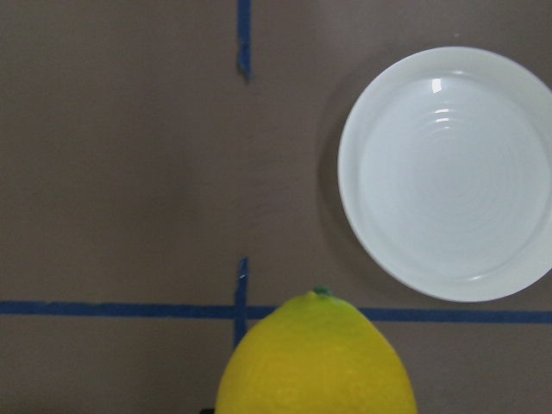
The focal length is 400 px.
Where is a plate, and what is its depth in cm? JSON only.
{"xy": [445, 164], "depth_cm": 30.1}
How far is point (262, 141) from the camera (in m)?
0.294
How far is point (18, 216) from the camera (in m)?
0.280
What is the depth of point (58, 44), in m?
0.284
